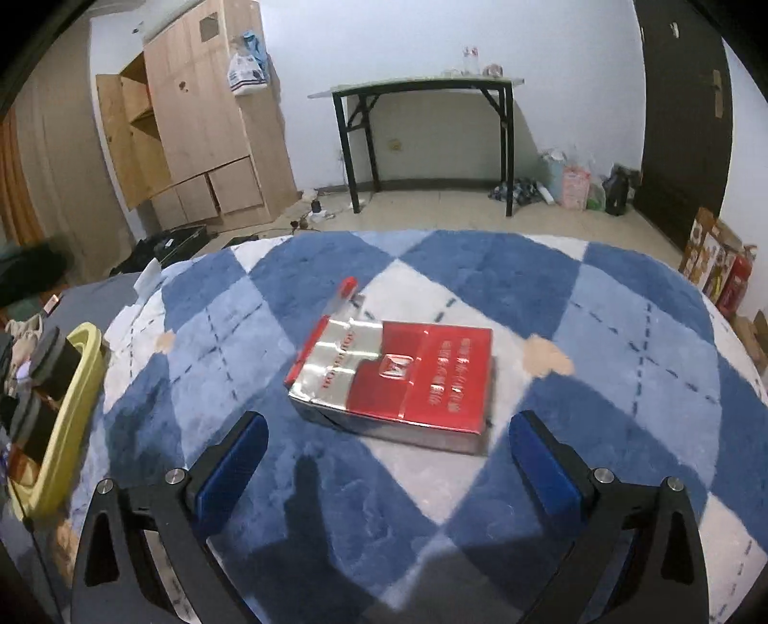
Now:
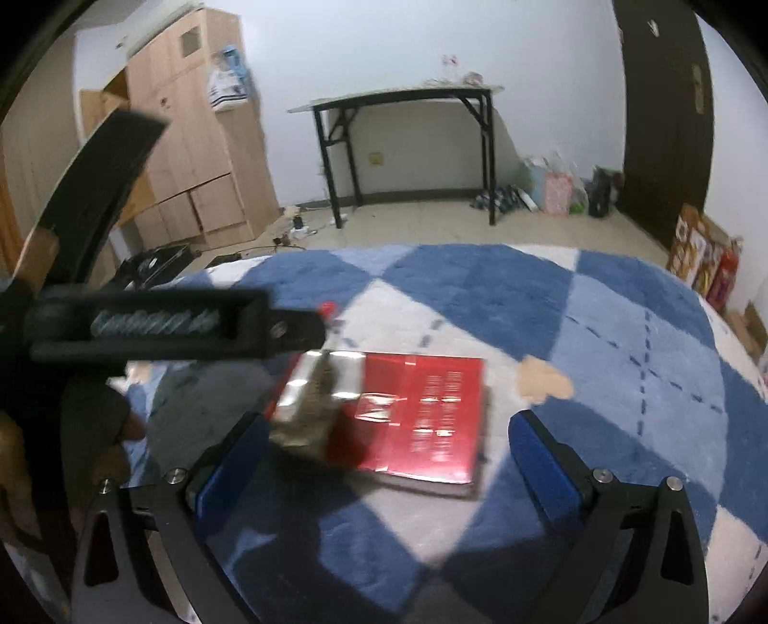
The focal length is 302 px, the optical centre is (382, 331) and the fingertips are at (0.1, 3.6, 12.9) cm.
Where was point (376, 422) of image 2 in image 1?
[394, 379]
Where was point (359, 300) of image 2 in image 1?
[378, 278]
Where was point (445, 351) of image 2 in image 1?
[458, 323]
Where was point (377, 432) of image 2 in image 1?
[394, 389]
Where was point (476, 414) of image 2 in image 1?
[481, 376]
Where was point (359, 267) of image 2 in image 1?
[379, 248]
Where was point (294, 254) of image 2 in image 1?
[315, 234]
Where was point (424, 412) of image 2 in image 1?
[438, 371]
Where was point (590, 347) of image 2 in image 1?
[592, 331]
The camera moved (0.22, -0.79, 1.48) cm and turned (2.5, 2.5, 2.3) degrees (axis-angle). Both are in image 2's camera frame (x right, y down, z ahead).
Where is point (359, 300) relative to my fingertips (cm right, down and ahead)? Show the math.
Same point in image 1: (378, 278)
Lens distortion: small
Without the rotation = (378, 278) rotated by (-2.5, -2.5, -2.3) degrees = (363, 292)
Shift in y = 292 - 300 = -8 px, too small to triangulate
Depth ~ 21.1 cm
Right of the camera = (x - centre x) * depth / focal length = (359 - 382) * 21.1 / 302 = -1.6 cm
Down from the camera = (y - centre y) * depth / focal length = (300 - 331) * 21.1 / 302 = -2.2 cm
From the fingertips = (right, down, depth) - fingertips = (-1.6, -2.2, 21.1) - (0.1, 3.6, 12.9) = (-1.7, -5.8, 8.2) cm
Between the fingers? no
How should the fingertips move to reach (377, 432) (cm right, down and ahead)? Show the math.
Same point in image 1: (394, 389)
Lens distortion: too large to triangulate
Depth ~ 12.2 cm
Right of the camera = (x - centre x) * depth / focal length = (377 - 382) * 12.2 / 302 = -0.2 cm
Down from the camera = (y - centre y) * depth / focal length = (432 - 331) * 12.2 / 302 = 4.1 cm
From the fingertips = (right, down, depth) - fingertips = (-0.2, 4.1, 12.2) - (0.1, 3.6, 12.9) = (-0.3, 0.5, -0.7) cm
Between the fingers? yes
